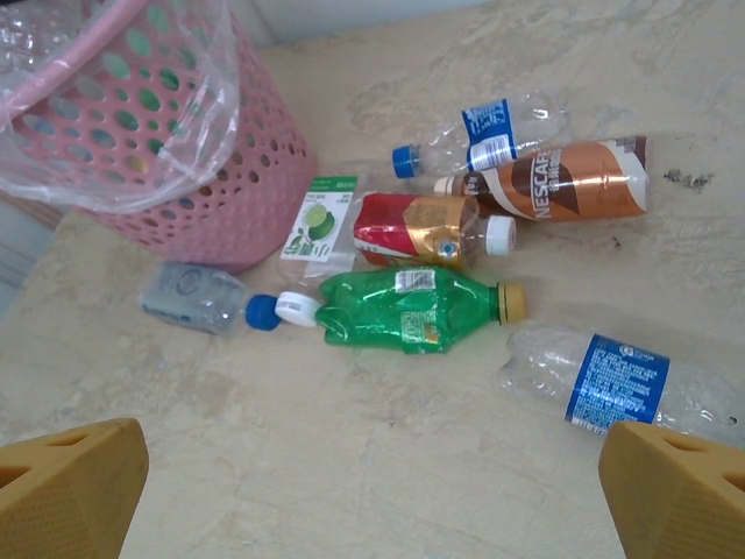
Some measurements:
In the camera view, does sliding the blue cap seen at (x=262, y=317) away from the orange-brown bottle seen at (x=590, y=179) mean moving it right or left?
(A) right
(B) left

B

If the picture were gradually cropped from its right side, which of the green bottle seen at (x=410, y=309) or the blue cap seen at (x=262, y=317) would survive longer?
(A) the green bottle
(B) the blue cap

B

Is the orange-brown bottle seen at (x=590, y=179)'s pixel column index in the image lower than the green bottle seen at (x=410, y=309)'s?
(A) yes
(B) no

B

